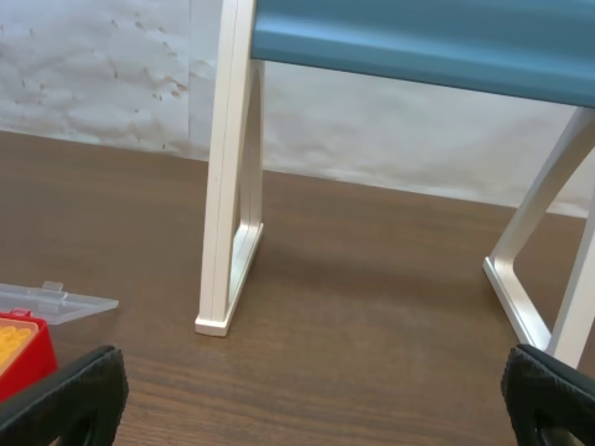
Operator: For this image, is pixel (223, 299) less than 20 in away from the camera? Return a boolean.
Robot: True
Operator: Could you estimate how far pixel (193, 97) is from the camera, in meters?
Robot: 0.595
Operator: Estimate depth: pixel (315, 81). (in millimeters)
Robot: 564
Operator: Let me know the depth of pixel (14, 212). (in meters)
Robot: 0.461
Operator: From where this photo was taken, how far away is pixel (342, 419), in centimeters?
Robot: 27.6
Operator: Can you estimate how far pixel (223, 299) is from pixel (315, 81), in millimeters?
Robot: 361
